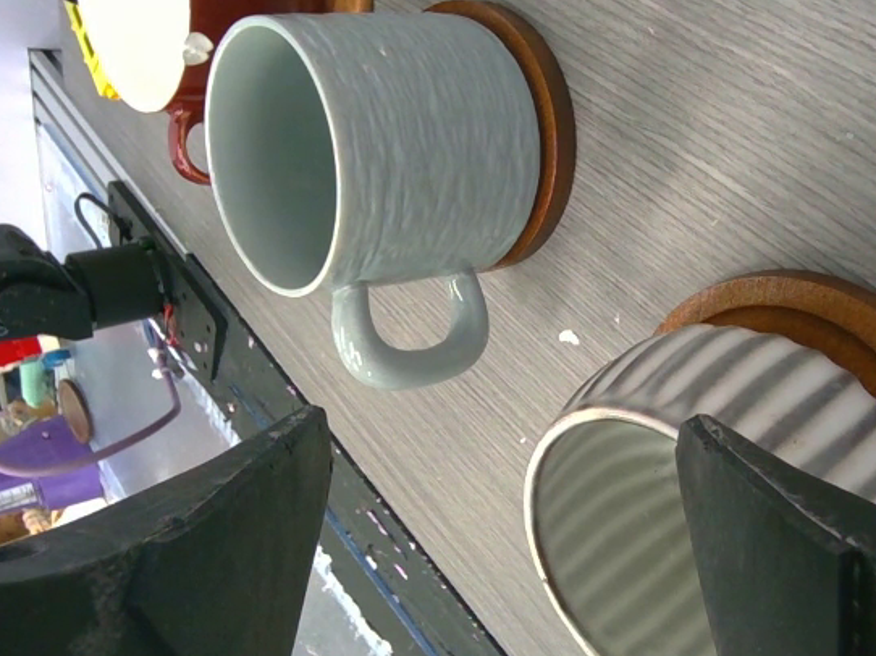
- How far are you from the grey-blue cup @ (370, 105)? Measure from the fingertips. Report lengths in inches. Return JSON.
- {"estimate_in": 4.5}
